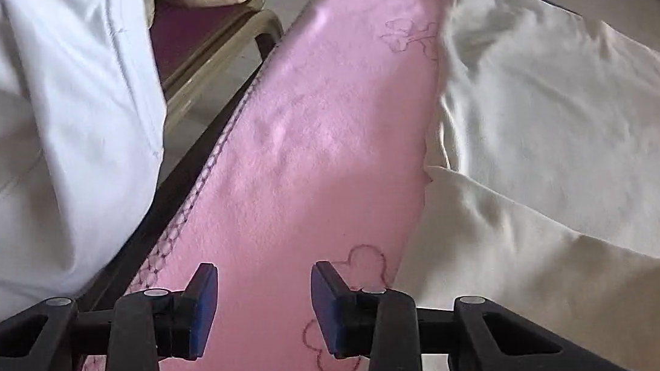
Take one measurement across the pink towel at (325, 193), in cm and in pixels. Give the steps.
Physical span ≈ 13.3 cm
Edges: (213, 151), (414, 227)
Span in pixels = √((414 - 213)² + (227 - 151)²) = 215 px
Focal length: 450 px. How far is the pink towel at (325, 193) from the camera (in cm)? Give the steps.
Depth = focal length × physical span / span in pixels = 450 × 13.3 / 215 = 27.8 cm
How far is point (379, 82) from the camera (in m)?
0.339
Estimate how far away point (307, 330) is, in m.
0.213
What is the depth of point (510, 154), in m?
0.293
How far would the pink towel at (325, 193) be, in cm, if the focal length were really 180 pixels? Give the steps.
Depth = focal length × physical span / span in pixels = 180 × 13.3 / 215 = 11.1 cm
